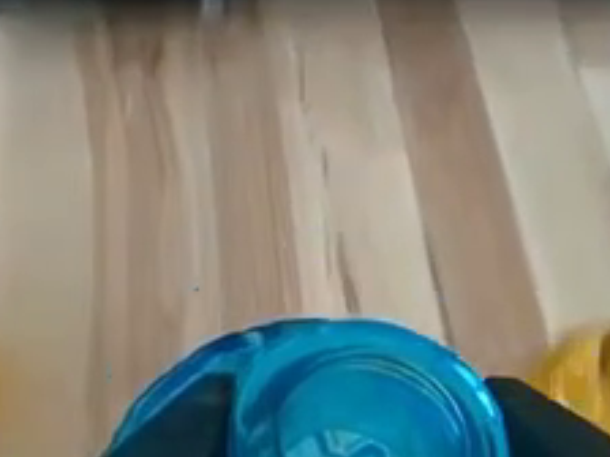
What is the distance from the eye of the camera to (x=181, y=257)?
355 millimetres

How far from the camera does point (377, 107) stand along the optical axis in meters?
0.410

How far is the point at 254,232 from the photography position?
36.6cm

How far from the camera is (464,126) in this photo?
1.349 feet

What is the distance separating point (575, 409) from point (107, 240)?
0.640 feet

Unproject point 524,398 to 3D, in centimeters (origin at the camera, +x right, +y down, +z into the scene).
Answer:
(2.5, 1.9, 9.9)

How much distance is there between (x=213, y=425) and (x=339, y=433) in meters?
0.013

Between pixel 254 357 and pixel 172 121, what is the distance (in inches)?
11.87

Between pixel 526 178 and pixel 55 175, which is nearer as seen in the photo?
pixel 55 175

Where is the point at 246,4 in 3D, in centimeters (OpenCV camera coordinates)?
(-2.9, -10.9, 43.2)

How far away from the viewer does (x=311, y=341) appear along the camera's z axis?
97 millimetres

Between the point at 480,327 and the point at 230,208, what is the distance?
0.114 meters

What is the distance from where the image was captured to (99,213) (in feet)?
1.182

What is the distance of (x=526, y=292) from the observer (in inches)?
14.54

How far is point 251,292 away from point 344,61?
132 millimetres

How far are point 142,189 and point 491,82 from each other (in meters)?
0.176

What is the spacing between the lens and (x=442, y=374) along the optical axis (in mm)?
96

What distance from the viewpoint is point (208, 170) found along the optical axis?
379 millimetres

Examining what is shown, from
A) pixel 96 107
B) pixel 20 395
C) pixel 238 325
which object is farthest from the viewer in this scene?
pixel 96 107

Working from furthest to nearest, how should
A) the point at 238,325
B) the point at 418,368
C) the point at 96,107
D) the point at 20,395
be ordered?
the point at 96,107
the point at 238,325
the point at 20,395
the point at 418,368

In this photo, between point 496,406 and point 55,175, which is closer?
point 496,406

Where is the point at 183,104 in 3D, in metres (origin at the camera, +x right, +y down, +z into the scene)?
(-0.054, -0.055, 0.395)

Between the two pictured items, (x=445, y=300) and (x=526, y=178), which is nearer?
(x=445, y=300)
